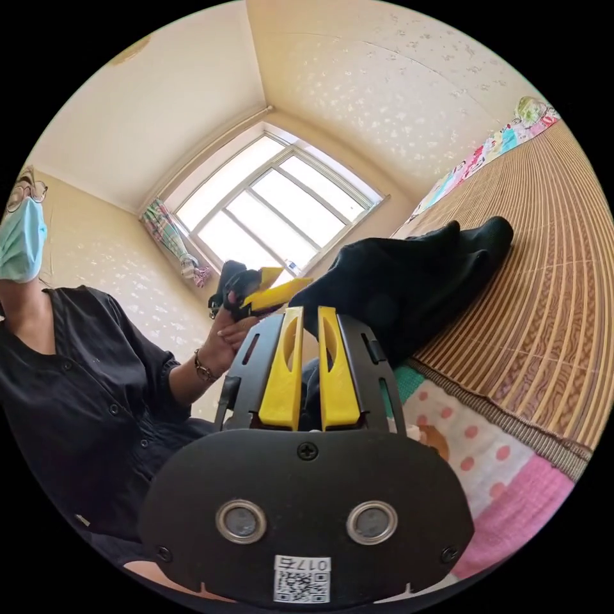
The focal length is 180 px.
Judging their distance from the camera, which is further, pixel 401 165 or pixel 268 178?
pixel 268 178

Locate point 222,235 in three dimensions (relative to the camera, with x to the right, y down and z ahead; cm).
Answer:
(-109.9, -100.9, 209.5)

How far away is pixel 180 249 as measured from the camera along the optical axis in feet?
5.517

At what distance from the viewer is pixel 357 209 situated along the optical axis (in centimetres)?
204.5

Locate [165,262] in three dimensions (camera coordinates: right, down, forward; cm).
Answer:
(-171.2, -60.9, 175.0)

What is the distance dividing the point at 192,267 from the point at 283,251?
3.466 feet

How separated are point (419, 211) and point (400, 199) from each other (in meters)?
0.942

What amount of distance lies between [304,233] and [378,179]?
3.876ft

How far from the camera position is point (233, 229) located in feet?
6.851

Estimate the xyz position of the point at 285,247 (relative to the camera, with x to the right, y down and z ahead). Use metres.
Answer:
(-0.242, -0.777, 2.052)

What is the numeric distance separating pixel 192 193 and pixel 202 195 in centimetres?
21.1

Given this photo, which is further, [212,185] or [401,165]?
[212,185]

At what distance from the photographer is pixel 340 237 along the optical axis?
1.970m

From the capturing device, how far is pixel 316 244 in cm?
202.6

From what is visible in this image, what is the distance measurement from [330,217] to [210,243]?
158.9 centimetres

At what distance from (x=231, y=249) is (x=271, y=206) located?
29.30 inches

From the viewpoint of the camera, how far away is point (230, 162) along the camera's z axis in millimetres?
2067

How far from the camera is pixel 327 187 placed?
80.12 inches

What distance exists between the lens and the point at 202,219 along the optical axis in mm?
2104

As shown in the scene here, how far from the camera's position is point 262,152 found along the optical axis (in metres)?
2.039
